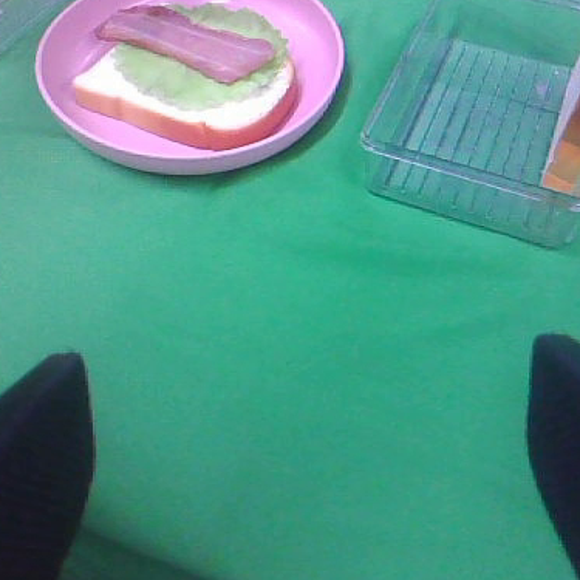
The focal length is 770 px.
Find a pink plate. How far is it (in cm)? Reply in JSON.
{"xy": [70, 47], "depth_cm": 54.0}
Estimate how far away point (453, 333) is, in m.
0.410
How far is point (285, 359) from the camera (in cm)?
40.0
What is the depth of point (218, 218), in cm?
46.2
